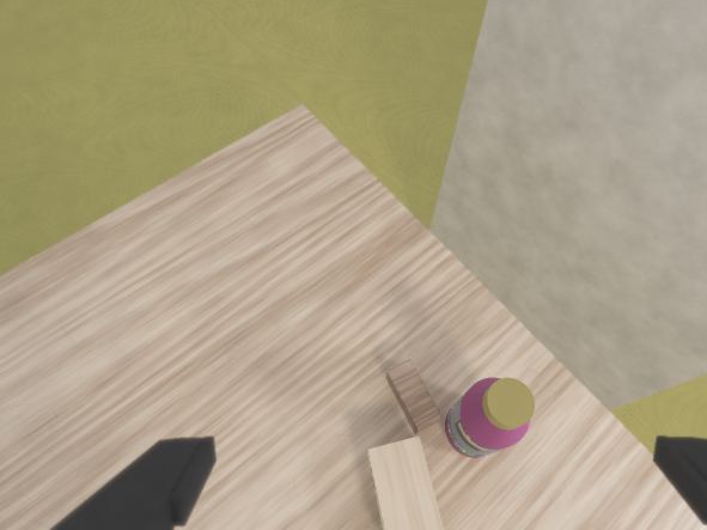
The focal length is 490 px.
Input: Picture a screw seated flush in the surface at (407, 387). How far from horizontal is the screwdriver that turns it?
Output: 90°
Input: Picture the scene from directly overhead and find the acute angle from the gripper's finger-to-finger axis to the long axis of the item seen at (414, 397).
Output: 62°
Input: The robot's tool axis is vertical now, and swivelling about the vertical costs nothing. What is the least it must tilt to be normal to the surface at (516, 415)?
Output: 0°
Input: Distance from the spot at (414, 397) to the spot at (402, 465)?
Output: 2 inches
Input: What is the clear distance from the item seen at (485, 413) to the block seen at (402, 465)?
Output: 1 inch
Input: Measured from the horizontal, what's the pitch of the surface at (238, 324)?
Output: 0°
